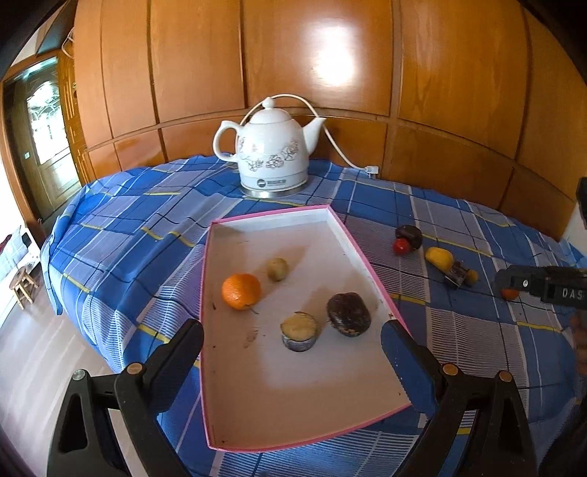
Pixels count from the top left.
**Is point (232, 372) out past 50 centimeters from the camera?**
nope

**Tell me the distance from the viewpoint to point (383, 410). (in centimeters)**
About 15.4 centimeters.

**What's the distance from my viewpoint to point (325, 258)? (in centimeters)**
I'd say 30.1 centimeters.

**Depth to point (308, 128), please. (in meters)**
Maybe 0.399 meters.

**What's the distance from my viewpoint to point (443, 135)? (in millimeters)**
Maybe 403 millimeters.

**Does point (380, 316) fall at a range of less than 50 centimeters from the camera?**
yep

